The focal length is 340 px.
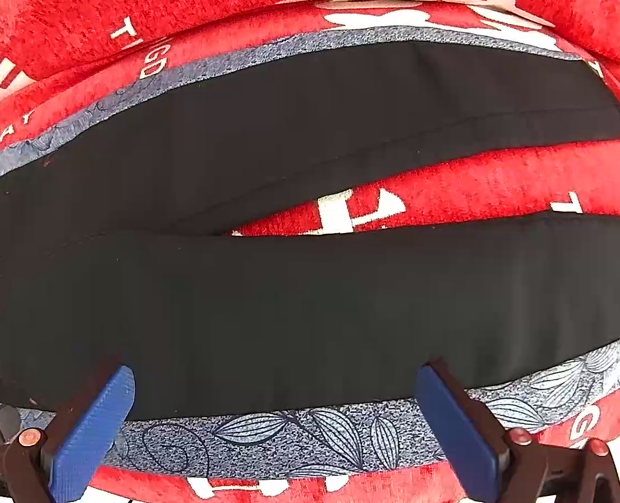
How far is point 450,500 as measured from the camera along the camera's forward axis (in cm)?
19.5

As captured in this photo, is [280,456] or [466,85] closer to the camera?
[280,456]

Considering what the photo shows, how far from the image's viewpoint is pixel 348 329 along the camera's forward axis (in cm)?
19.9

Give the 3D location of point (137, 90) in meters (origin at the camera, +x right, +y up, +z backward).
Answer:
(-0.168, 0.166, -0.277)

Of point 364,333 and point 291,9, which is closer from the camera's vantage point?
point 364,333

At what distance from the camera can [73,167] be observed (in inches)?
10.30

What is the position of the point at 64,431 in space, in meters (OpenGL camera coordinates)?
(-0.063, -0.047, -0.060)

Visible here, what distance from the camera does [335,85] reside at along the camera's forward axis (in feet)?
0.83

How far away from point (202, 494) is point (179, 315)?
154 millimetres

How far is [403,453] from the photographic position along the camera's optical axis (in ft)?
0.60

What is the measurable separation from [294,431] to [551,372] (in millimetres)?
184

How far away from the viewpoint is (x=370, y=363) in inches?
7.66

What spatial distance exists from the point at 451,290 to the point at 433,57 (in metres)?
0.21

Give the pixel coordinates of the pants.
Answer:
(281, 296)

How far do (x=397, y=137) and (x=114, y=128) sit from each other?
25.5 cm

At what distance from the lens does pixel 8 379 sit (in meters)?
0.21

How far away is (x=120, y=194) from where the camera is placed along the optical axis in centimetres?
24.5
